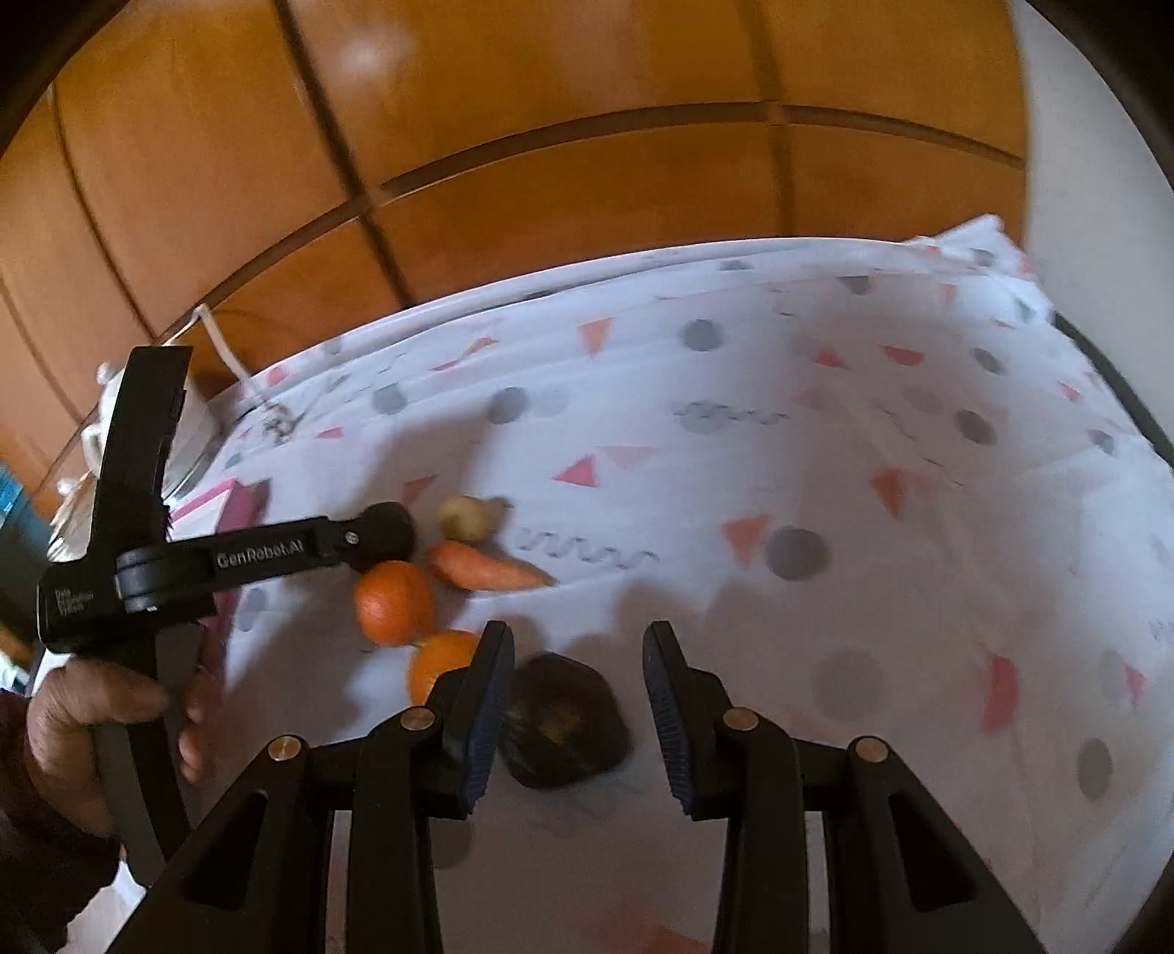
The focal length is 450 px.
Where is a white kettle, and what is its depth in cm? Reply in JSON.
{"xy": [197, 435], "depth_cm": 38.6}
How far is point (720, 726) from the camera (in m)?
0.075
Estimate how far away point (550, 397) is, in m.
0.294
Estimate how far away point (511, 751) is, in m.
0.136
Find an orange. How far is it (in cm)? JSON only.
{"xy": [393, 601], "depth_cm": 18.0}
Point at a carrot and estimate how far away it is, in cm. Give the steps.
Pixel: (458, 564)
Opposite edges: (429, 553), (524, 589)
Apparent span = sqrt((524 - 429)^2 + (589 - 553)^2) = 102 px
Actual span: about 4.7 cm
Depth = focal length * actual span / apparent span = 450 * 4.7 / 102 = 20.7 cm
